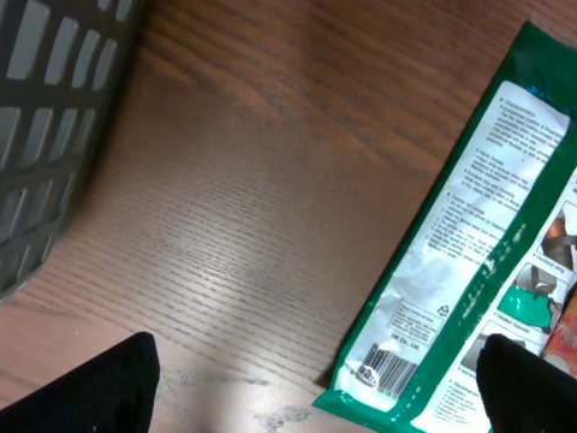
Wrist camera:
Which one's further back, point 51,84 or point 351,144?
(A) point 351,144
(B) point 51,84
A

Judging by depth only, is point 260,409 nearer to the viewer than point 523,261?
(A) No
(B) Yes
A

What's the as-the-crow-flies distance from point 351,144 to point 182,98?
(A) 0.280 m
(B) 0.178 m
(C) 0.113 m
C

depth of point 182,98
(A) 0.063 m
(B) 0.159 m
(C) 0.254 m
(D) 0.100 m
C

